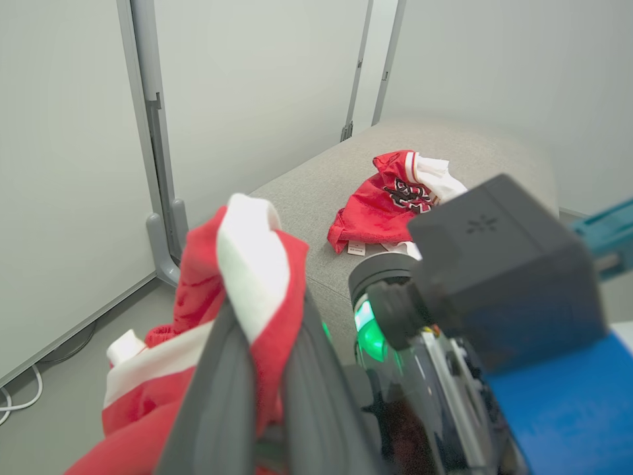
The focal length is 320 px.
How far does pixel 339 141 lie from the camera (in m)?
1.507

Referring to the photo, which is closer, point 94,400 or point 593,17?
point 94,400

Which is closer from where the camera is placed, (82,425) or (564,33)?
(82,425)

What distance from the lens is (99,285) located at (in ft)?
2.100

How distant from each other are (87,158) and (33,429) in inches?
20.16

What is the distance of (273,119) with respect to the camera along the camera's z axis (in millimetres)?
987

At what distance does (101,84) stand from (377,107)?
3.795ft

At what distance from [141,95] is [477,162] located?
776 millimetres

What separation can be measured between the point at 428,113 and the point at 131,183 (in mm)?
1161

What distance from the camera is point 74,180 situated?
51.1 cm

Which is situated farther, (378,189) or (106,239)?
(106,239)

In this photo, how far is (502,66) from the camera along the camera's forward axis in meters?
1.148

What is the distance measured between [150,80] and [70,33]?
16.2 centimetres

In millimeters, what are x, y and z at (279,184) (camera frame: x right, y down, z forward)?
(-78, -110, 658)

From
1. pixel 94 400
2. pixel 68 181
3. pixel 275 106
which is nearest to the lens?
pixel 68 181

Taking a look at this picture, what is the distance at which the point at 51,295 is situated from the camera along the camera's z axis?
1.796 ft

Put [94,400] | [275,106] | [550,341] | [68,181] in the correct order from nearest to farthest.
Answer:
[550,341]
[68,181]
[94,400]
[275,106]

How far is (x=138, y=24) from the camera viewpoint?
517 millimetres

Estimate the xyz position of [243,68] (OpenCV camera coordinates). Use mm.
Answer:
(-185, -432, 789)

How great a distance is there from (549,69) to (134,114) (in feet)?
4.141

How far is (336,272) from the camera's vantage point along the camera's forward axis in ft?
1.521

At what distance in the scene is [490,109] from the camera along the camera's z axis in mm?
1230

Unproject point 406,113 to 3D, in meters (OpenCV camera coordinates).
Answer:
(0.370, -0.519, 1.378)
